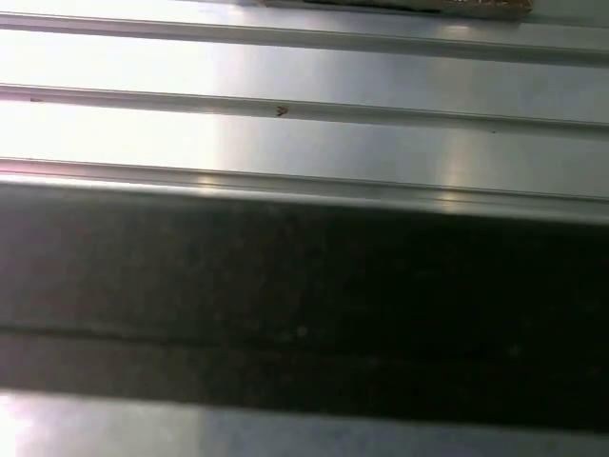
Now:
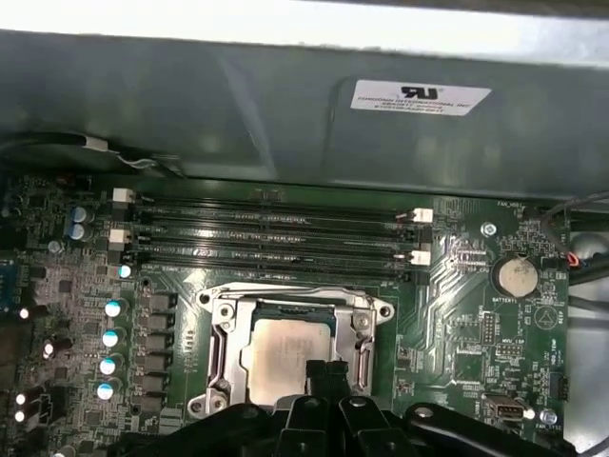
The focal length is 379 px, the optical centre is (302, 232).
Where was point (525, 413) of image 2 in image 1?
out of view
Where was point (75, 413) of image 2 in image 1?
out of view
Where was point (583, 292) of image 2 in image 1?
out of view
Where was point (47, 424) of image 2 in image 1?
out of view
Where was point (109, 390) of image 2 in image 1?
out of view
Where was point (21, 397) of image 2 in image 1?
out of view
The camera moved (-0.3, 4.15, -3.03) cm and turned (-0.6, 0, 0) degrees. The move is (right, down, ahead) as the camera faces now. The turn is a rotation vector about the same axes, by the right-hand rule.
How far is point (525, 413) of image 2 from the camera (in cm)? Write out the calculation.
Match in image 1: out of view, so can't triangulate
Depth by eye ≈ 18.1 cm
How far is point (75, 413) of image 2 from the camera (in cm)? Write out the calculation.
Match in image 1: out of view, so can't triangulate
Depth by eye ≈ 19.4 cm
